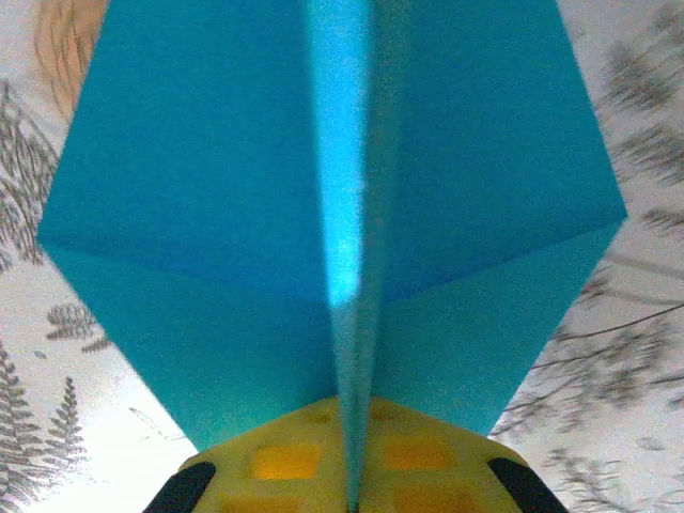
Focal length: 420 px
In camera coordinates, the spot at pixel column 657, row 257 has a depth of 9.1 centimeters.
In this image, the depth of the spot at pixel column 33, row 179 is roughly 10.1 centimeters.
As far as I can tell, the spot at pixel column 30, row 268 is 10.8 centimeters from the camera.
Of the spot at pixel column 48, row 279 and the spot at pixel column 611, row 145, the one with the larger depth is the spot at pixel column 48, row 279.
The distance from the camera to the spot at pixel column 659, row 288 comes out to 9.3 centimeters.
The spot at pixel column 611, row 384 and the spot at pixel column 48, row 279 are 14.5 centimeters apart.
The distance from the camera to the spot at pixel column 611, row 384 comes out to 10.0 centimeters.
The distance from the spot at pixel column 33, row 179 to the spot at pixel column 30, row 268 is 2.4 centimeters.
